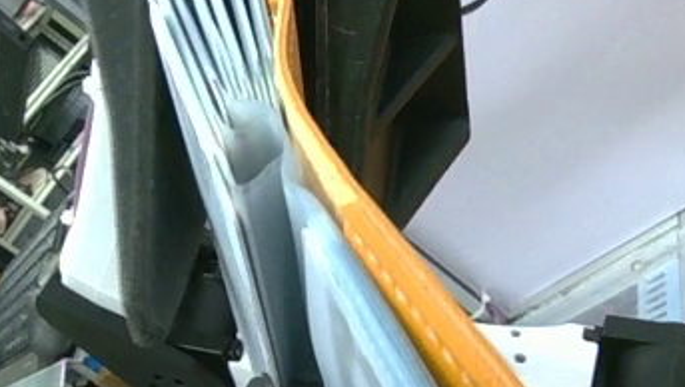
Estimate how far from the lens point (670, 144) is. I need it in cm. Round it. Answer in JSON.
Answer:
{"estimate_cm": 70}
which one closer to camera, point (170, 190) or point (450, 60)? Answer in JSON.
Answer:
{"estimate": "point (170, 190)"}
Need the farther of point (672, 354) and point (482, 48) from the camera. Answer in JSON.
Answer:
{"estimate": "point (482, 48)"}
Estimate the distance between the camera and point (178, 142). I need it in cm. Round it. Answer in JSON.
Answer:
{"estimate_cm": 16}
Camera-to-point (34, 218) range? I need it in cm. Round it. Answer in JSON.
Answer:
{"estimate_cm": 432}
What is the distance between point (170, 190) and point (482, 48), measured point to point? I need it in cm. Round it. Answer in JSON.
Answer:
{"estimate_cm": 56}
Distance of point (450, 60) relative to point (672, 354)? I need it in cm. Round it. Answer in JSON.
Answer:
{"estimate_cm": 28}
